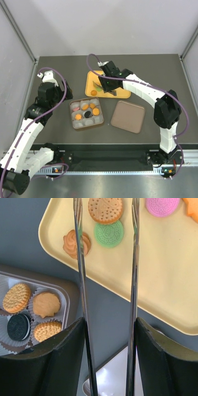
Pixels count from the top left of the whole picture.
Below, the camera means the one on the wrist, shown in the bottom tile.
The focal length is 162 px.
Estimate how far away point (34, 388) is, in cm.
5.6
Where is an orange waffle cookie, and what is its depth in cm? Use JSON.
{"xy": [105, 209], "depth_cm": 22.1}
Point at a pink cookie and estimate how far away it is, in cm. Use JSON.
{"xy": [162, 205], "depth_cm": 21.8}
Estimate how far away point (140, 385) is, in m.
0.303
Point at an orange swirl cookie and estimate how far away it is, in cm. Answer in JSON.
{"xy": [70, 244], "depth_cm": 23.7}
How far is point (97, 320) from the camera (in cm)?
27.8
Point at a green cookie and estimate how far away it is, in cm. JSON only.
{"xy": [109, 234], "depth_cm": 23.6}
